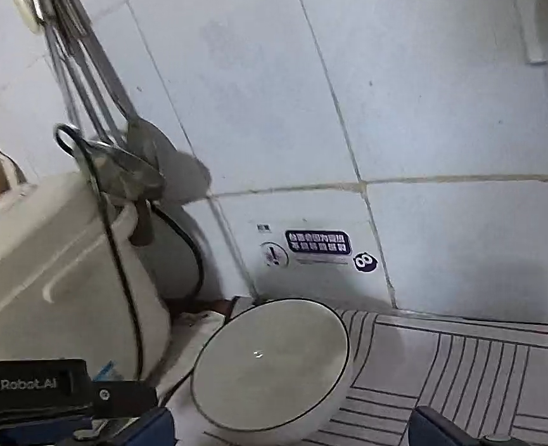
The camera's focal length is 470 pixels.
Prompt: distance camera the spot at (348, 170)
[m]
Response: 0.347

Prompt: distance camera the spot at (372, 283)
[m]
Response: 0.395

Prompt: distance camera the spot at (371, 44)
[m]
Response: 0.285

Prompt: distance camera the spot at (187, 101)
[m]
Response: 0.386

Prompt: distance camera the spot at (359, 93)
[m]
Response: 0.309

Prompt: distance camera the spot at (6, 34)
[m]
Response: 0.450

